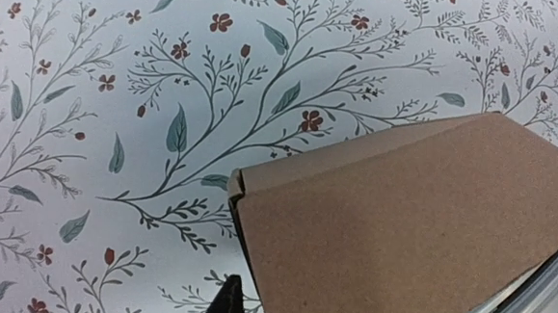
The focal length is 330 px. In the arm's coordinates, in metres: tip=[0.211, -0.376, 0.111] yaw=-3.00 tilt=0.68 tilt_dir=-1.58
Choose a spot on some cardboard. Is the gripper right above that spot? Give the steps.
Cardboard: at (378, 236)
Going straight down, the gripper lands at: (285, 291)
Gap right in the image: about 0.019 m
Gap up in the image: about 0.020 m
Image right, in the arm's axes = (cos(yaw), sin(yaw)) = (cos(-3.00), sin(-3.00)) = (-0.990, -0.141)
Image up, in the arm's axes = (-sin(yaw), cos(yaw)) = (0.141, -0.990)
Move = gap right * image right + gap up * image up = 0.019 * (-0.990, -0.141) + 0.020 * (0.141, -0.990) = (-0.016, -0.022) m
Target = tip + move = (0.211, -0.376) + (-0.016, -0.022) = (0.195, -0.398) m
Length of the move = sqrt((-0.016)^2 + (-0.022)^2) = 0.027 m
Lined up (within 0.02 m)? 0.027 >= 0.02, so no
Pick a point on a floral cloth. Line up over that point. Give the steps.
Floral cloth: at (174, 41)
Going straight down, the gripper lands at: (285, 291)
Gap right in the image: about -0.067 m
Gap up in the image: about 0.137 m
Image right, in the arm's axes = (cos(yaw), sin(yaw)) = (cos(-3.00), sin(-3.00)) = (-0.990, -0.141)
Image up, in the arm's axes = (-sin(yaw), cos(yaw)) = (0.141, -0.990)
Move = gap right * image right + gap up * image up = -0.067 * (-0.990, -0.141) + 0.137 * (0.141, -0.990) = (0.086, -0.126) m
Target = tip + move = (0.211, -0.376) + (0.086, -0.126) = (0.297, -0.502) m
Length of the move = sqrt(0.086^2 + (-0.126)^2) = 0.153 m
Lined up before the move (within 0.02 m)? 0.153 >= 0.02, so no
